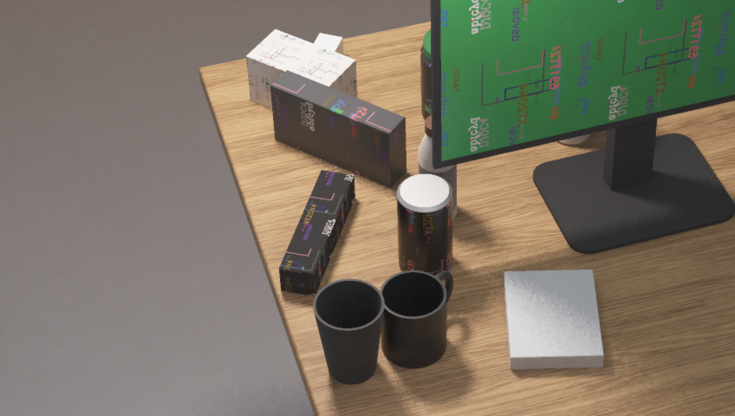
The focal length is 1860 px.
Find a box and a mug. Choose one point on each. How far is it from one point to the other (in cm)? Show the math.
Box: pixel (317, 233), depth ≈ 225.5 cm
Mug: pixel (415, 317), depth ≈ 208.7 cm
Gap in the image plane ≈ 14.7 cm
Depth gap = 225.5 - 208.7 = 16.8 cm
Total distance = √(gap in the image plane² + depth gap²) = √(14.7² + 16.8²) = 22.3 cm
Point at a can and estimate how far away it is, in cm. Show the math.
Location: (425, 224)
Opposite edges: (424, 174), (424, 271)
Span in the image = 271 - 174 = 97 px
Physical span ≈ 11.9 cm
Depth = focal length × physical span / span in the image = 1860 × 11.9 / 97 = 228.2 cm
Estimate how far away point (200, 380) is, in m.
3.225
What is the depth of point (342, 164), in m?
2.393
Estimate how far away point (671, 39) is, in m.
2.181
